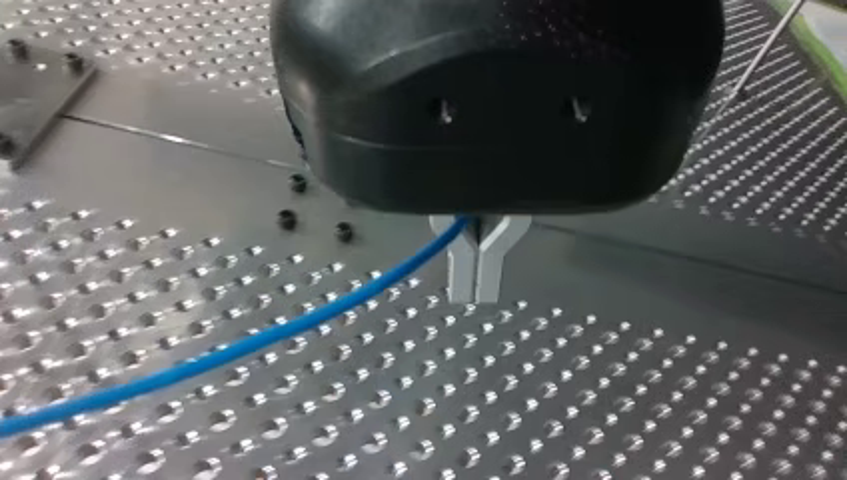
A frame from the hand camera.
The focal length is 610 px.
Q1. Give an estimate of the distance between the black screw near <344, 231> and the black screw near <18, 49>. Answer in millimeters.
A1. Approximately 217 millimetres

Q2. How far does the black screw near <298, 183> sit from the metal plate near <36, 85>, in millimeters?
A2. Approximately 153 millimetres

